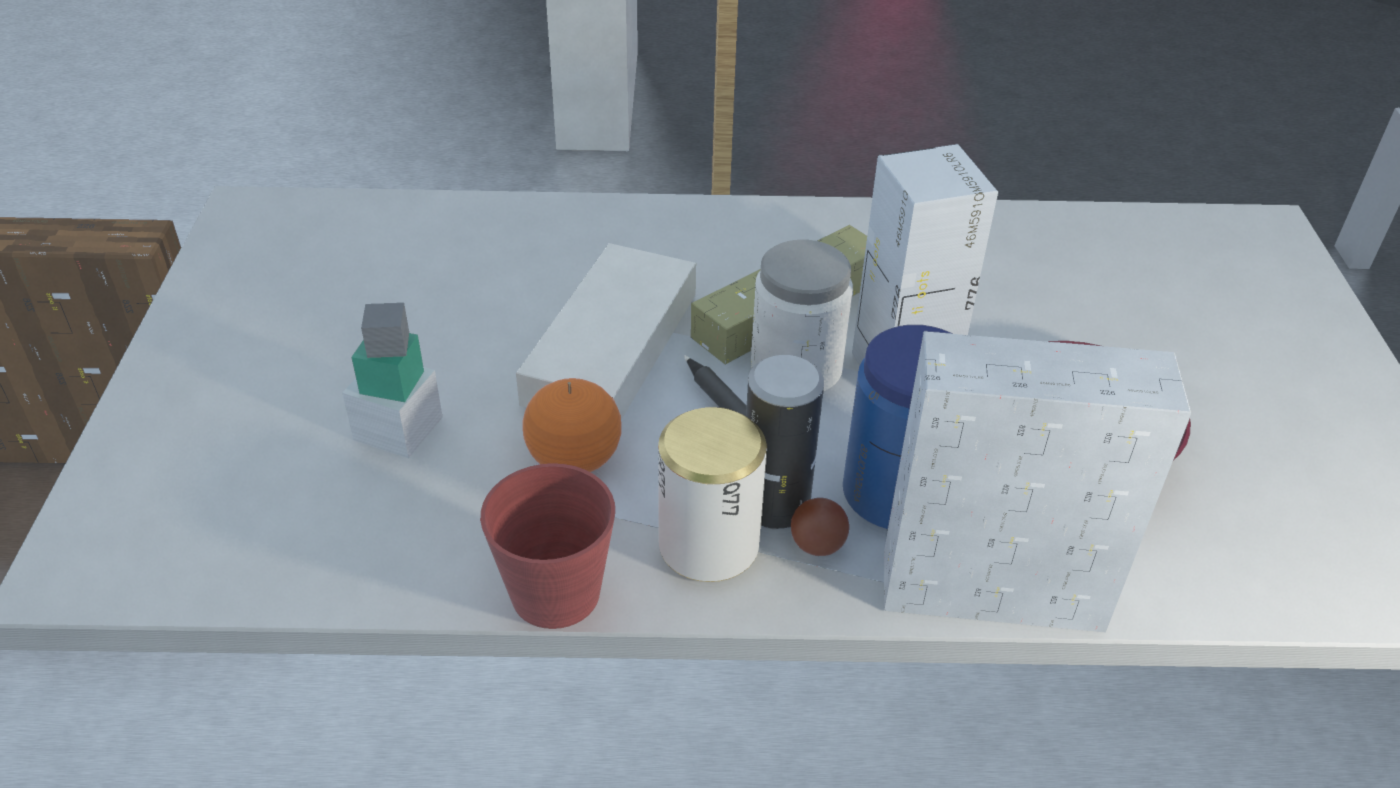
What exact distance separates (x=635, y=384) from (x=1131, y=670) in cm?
115.8

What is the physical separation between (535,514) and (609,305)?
0.255 metres

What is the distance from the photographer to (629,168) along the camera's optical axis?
112.62 inches

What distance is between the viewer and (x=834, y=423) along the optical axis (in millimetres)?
1021

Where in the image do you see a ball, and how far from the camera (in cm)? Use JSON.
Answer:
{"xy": [820, 526], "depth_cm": 88.6}

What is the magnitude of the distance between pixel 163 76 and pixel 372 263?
233.1 cm

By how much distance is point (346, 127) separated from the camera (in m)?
2.972

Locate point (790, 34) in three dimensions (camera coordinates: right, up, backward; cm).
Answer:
(24.7, 98.0, -337.9)

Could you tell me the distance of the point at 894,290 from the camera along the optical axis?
96.9 centimetres

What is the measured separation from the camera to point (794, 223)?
123.5 cm

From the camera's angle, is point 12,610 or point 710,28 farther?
point 710,28

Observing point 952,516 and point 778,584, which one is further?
point 778,584

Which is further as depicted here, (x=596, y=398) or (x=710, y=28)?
(x=710, y=28)

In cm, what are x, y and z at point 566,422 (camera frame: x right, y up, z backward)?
(-9.9, -2.1, -92.4)

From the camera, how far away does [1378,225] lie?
2.543 meters

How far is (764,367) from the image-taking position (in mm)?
866

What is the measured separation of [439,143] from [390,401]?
6.867 feet

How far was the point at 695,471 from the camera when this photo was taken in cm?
82.4
